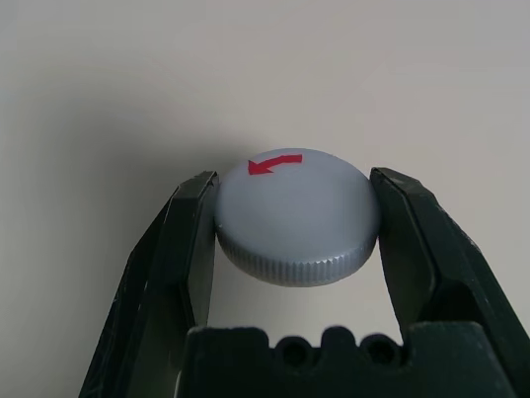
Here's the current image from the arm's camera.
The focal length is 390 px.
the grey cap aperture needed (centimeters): 5
